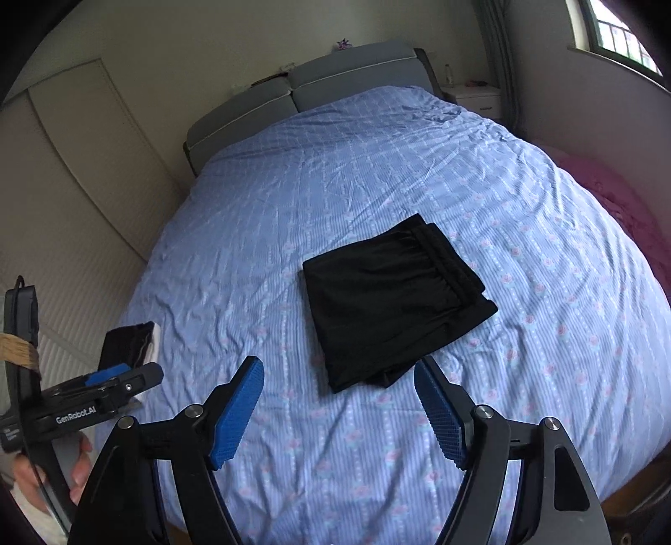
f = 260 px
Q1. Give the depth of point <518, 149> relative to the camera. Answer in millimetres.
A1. 584

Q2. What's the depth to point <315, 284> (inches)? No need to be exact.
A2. 19

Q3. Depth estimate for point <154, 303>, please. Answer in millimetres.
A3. 723

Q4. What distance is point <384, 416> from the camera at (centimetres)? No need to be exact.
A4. 33

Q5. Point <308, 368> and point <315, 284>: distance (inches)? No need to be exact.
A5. 6

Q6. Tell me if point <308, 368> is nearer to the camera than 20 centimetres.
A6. no

